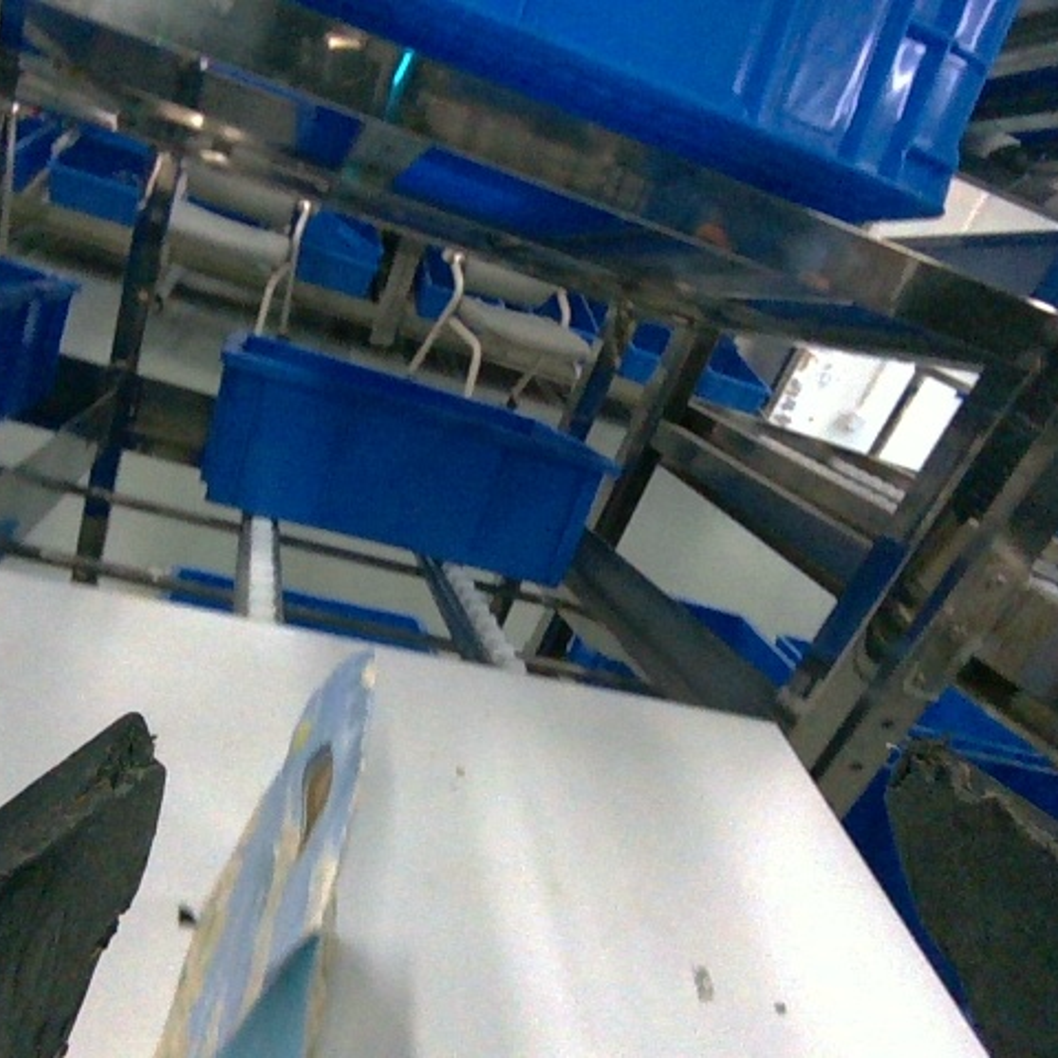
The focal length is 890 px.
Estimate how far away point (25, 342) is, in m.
0.995
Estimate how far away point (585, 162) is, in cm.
45.5
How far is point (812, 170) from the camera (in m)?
0.487
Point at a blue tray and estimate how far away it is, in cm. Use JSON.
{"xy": [325, 441], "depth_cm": 98.4}
